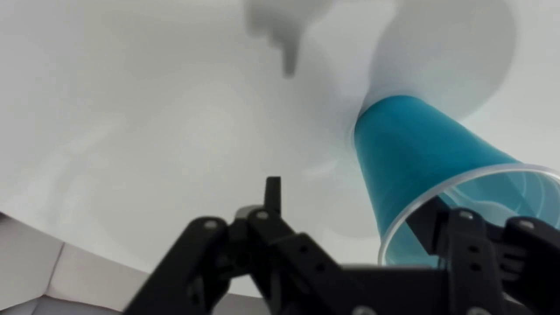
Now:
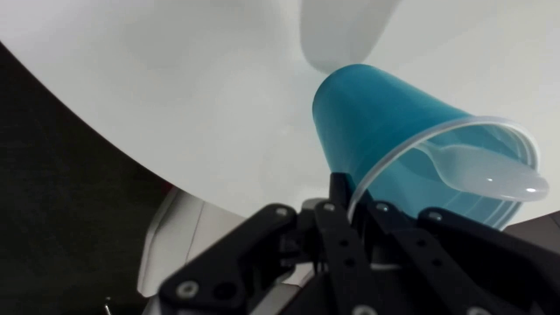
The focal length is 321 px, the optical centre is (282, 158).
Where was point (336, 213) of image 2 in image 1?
on the gripper
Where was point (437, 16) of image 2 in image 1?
out of view
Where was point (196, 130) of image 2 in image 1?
out of view
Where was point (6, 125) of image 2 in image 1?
out of view
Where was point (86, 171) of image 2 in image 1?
out of view
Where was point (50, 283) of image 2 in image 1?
out of view
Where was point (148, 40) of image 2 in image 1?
out of view
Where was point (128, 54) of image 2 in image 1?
out of view
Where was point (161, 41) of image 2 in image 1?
out of view
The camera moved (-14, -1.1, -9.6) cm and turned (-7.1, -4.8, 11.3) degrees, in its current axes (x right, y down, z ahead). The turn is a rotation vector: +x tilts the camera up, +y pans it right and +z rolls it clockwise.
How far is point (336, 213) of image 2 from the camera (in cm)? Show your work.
Match in image 1: it moves with the camera, so can't triangulate
Depth by eye ≈ 12.3 cm
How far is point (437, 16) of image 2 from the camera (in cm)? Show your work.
Match in image 1: out of view, so can't triangulate
Depth by eye ≈ 27.2 cm
